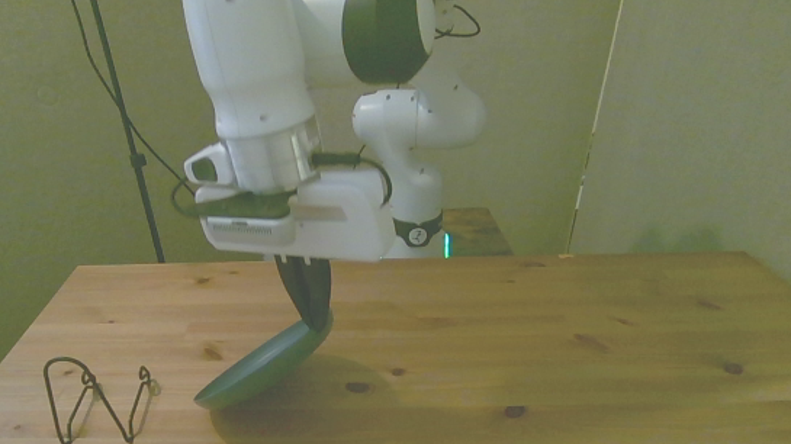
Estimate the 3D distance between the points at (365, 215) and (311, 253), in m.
0.077
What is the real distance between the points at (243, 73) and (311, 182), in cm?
10.3
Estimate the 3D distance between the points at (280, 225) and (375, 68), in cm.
15.9
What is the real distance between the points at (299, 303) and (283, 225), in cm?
9.6
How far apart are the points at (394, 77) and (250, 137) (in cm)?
13.2
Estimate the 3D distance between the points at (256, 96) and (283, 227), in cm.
12.6
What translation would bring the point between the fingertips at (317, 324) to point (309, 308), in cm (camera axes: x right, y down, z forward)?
-0.7, -1.8, -2.5
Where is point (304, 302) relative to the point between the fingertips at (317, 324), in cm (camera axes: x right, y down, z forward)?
-1.3, -2.4, -2.3
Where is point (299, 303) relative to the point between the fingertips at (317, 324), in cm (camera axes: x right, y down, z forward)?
-1.8, -2.2, -2.2
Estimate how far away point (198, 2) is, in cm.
40.8
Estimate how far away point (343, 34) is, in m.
0.456
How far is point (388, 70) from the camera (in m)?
0.466
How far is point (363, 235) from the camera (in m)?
0.485
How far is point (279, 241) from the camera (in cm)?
53.7
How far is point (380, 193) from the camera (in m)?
0.471
